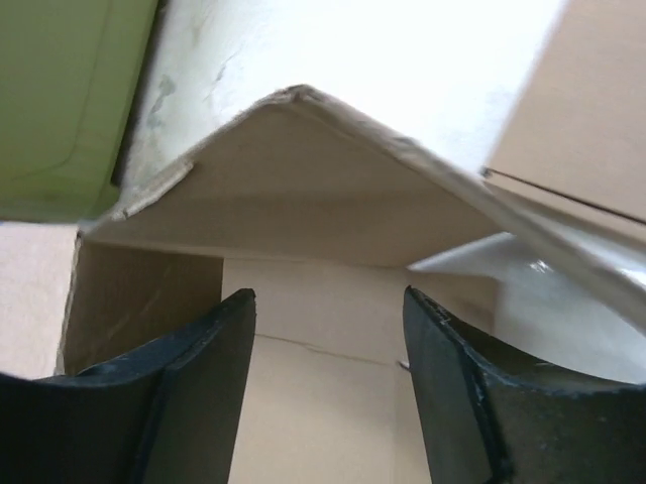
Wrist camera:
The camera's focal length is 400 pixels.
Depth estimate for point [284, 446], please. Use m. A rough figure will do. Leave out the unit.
0.28

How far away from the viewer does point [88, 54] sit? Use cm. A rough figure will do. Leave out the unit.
36

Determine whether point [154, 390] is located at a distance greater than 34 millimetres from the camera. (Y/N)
Y

